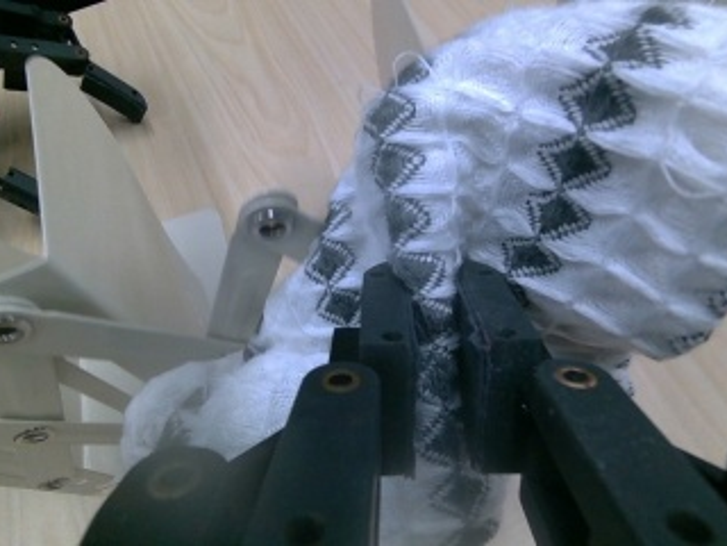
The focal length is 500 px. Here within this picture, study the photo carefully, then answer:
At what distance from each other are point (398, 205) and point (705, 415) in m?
0.204

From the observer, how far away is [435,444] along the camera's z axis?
9.2 centimetres

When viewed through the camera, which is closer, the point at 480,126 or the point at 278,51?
the point at 480,126

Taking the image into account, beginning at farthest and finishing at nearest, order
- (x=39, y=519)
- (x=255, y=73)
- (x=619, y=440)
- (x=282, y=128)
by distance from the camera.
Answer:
(x=255, y=73) → (x=282, y=128) → (x=39, y=519) → (x=619, y=440)

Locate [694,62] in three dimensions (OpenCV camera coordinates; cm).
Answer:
(5.5, -3.5, 8.0)

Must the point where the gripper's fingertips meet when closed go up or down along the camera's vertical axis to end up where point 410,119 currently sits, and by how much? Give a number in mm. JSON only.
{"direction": "up", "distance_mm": 36}

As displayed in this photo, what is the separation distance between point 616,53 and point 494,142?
25 millimetres

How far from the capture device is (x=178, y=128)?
1.090 feet

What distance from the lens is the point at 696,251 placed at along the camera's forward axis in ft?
0.274

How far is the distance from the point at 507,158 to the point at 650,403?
0.184m

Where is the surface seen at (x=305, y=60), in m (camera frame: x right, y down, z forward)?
(-0.041, -0.151, 0.352)

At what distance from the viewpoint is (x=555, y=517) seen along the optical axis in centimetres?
6.5

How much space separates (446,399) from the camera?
9.0 cm

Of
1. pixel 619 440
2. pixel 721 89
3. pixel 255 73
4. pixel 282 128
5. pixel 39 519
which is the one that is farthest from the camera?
pixel 255 73

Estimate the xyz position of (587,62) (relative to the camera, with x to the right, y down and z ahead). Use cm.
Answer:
(3.9, -3.7, 8.4)

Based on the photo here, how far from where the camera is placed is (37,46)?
0.960ft

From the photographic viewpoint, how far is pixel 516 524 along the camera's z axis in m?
0.202

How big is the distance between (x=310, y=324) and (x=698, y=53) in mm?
91

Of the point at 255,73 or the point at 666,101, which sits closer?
the point at 666,101

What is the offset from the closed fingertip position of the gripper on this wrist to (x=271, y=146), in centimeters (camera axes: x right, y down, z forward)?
(-7.1, -8.6, 20.4)

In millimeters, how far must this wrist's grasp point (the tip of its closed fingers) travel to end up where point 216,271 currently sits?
189

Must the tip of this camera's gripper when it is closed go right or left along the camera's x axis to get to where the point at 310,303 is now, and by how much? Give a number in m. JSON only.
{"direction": "left", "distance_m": 0.026}

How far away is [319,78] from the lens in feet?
1.123

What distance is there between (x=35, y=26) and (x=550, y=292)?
1.116 ft

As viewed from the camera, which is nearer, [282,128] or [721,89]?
[721,89]

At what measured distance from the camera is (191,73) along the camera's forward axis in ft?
1.174
